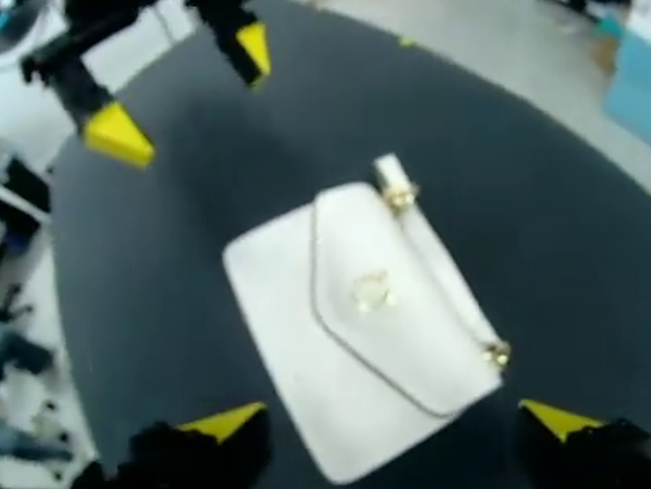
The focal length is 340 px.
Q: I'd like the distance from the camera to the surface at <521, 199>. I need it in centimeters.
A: 29.8 centimeters
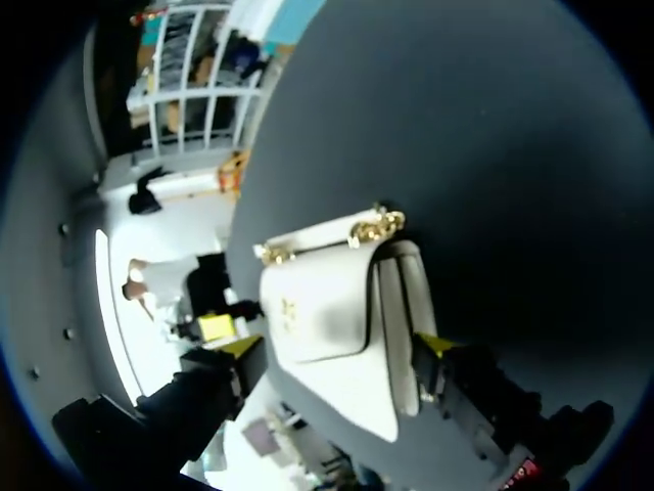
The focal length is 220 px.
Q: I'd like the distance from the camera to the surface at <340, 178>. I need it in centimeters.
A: 18.4 centimeters
